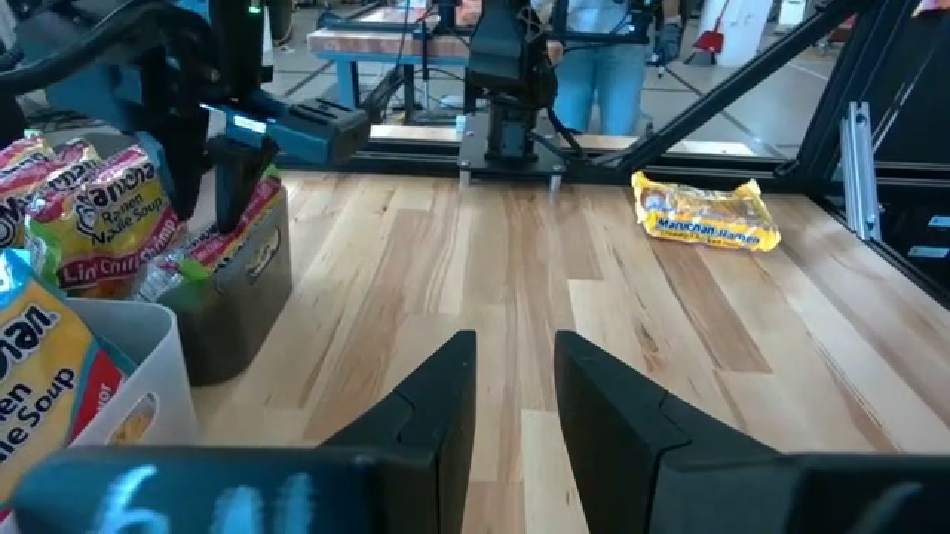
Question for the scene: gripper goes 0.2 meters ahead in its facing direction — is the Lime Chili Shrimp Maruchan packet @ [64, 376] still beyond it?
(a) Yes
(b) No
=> b
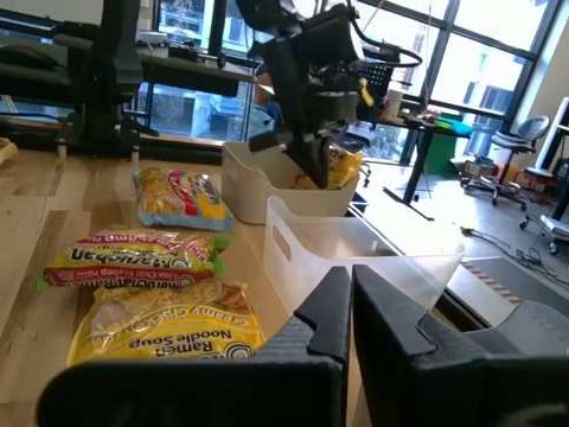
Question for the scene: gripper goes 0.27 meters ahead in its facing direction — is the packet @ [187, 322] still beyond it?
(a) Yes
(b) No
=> b
